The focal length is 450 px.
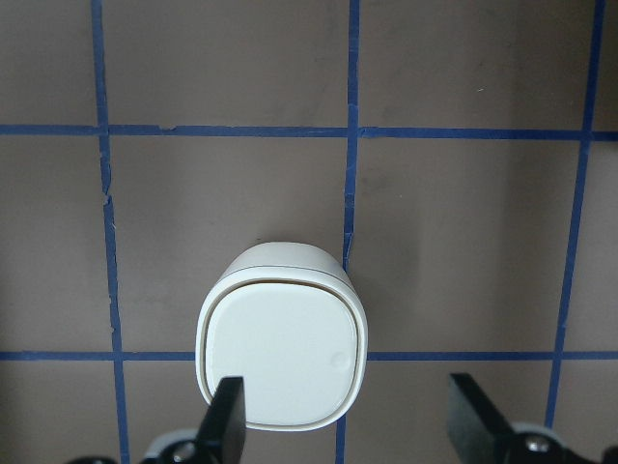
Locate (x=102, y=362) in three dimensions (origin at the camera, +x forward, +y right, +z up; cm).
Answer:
(47.8, -22.7, -14.3)

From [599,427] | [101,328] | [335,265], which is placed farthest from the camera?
[599,427]

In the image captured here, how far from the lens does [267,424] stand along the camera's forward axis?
34.9cm

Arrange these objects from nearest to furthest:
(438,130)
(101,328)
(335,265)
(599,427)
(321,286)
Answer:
(321,286) → (335,265) → (438,130) → (101,328) → (599,427)

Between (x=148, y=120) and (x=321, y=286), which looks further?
(x=148, y=120)

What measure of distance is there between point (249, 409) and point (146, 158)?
0.26m

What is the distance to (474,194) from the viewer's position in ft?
1.49

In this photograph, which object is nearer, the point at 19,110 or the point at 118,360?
the point at 19,110

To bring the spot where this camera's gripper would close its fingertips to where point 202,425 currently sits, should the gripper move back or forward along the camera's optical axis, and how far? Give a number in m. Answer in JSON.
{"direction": "back", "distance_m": 0.039}

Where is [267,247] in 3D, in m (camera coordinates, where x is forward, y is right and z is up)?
(0.419, -0.044, -0.018)

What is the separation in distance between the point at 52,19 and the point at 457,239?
44.2 cm

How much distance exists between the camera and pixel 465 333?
1.587 feet

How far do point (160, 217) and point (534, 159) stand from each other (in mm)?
380

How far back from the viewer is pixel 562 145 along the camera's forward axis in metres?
0.45

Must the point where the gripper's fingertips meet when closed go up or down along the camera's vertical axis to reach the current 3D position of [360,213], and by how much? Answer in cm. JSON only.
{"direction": "up", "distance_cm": 7.6}

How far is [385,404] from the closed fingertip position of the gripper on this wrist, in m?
0.37

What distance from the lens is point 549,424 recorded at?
1.670 ft

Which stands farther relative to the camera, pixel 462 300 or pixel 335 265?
pixel 462 300

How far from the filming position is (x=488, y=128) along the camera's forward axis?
44.1 cm

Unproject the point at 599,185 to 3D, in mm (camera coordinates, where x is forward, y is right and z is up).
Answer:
(455, 291, 45)

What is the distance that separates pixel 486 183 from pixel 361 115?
0.473 feet

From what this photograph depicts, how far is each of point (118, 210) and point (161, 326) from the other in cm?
12.9

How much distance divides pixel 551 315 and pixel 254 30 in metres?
0.42

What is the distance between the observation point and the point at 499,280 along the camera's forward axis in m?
0.47

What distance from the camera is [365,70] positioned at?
426 mm

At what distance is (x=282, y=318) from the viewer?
13.06 inches

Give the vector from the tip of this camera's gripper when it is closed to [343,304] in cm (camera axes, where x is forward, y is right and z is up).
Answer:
(17.3, 1.0, 0.4)
